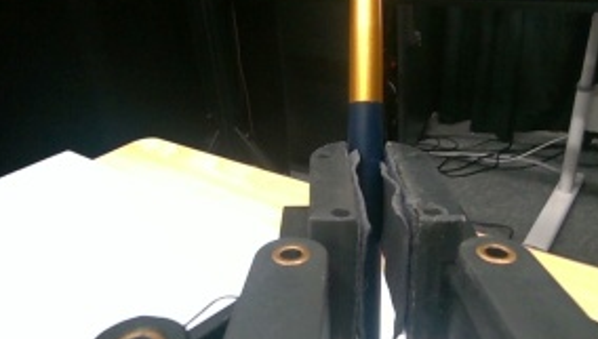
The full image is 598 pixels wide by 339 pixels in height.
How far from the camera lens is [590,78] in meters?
1.282

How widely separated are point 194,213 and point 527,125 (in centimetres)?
187.7

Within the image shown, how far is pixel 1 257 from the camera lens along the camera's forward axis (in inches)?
14.68

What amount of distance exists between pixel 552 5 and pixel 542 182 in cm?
104.0

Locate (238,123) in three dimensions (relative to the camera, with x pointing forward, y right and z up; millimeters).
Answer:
(1530, -196, 155)

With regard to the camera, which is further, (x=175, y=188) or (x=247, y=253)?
(x=175, y=188)

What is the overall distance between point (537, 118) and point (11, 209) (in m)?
1.949

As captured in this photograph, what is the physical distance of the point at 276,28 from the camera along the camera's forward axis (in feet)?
5.169

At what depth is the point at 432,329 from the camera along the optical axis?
0.074 meters

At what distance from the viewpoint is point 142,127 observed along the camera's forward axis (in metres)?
1.389

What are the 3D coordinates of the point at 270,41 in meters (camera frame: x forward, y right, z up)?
(1.565, -0.095, 0.442)

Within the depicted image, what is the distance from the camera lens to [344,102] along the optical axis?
160.8 centimetres

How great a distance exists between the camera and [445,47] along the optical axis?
76.44 inches

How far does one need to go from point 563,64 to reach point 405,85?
640 mm

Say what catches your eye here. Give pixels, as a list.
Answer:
- brush (365, 26)

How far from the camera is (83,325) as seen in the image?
298 millimetres

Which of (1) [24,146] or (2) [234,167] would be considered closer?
(2) [234,167]

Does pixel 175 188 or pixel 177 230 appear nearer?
pixel 177 230
